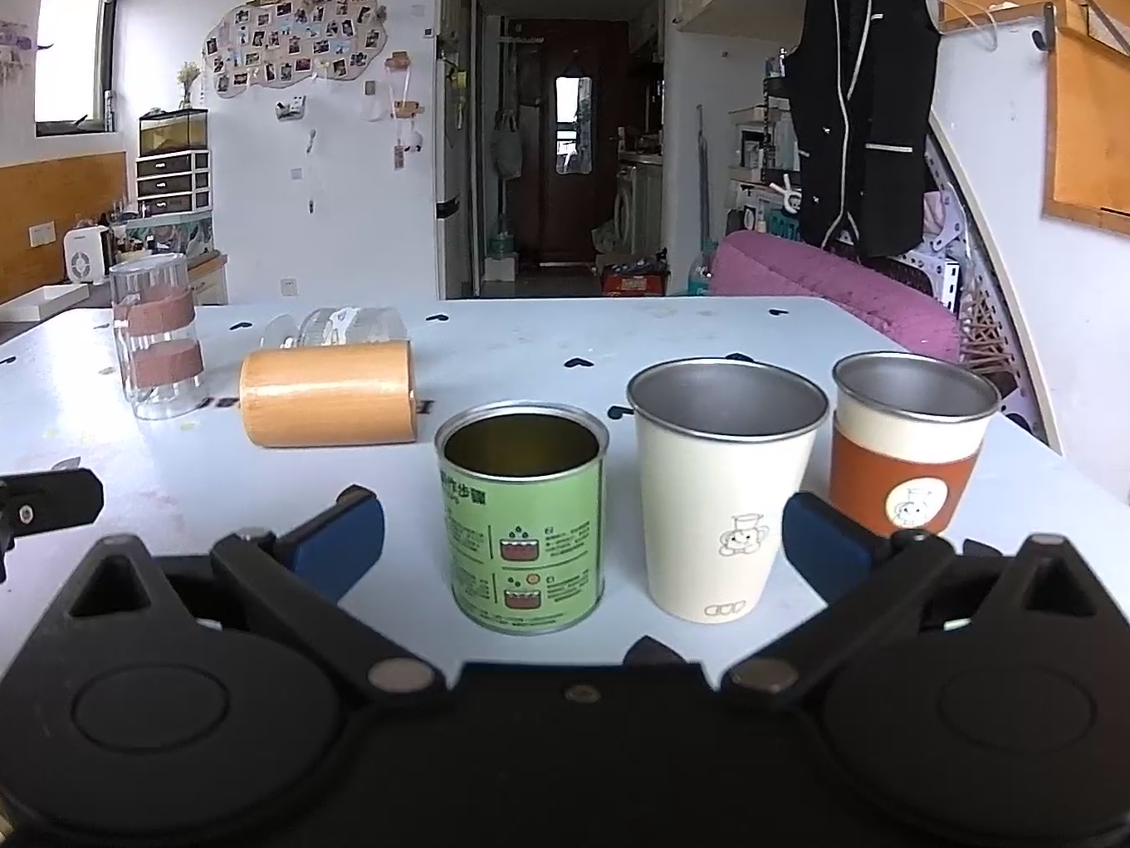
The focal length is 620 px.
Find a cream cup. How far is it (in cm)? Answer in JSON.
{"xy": [720, 487], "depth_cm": 21.8}
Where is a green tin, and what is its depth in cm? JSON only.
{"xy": [522, 516], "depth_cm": 22.7}
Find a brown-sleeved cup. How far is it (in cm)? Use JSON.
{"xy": [907, 442], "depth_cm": 22.8}
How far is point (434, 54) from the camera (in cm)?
236.4
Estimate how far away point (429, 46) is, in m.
2.353
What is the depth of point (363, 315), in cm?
46.9
